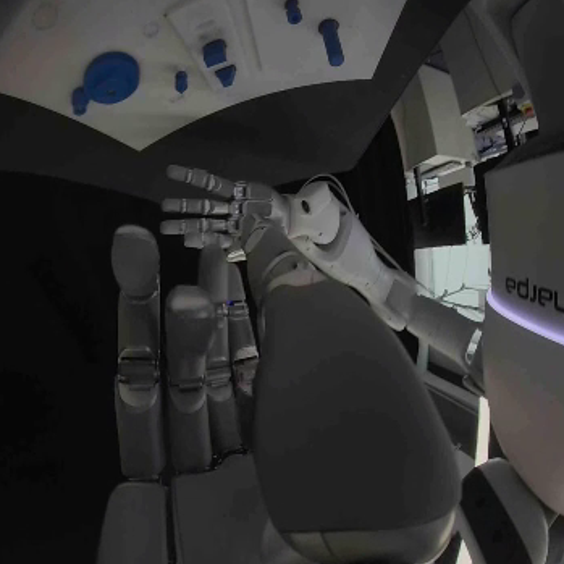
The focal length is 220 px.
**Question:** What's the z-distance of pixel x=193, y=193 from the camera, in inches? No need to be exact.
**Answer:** approximately 22 inches

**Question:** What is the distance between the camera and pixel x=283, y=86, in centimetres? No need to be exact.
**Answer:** approximately 28 centimetres

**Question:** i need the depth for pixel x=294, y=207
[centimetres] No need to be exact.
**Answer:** approximately 38 centimetres

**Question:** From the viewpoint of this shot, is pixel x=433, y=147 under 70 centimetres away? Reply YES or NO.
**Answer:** NO

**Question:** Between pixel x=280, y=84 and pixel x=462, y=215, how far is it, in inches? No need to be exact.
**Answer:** approximately 61 inches

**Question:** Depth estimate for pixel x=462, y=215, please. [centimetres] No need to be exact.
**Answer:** approximately 118 centimetres

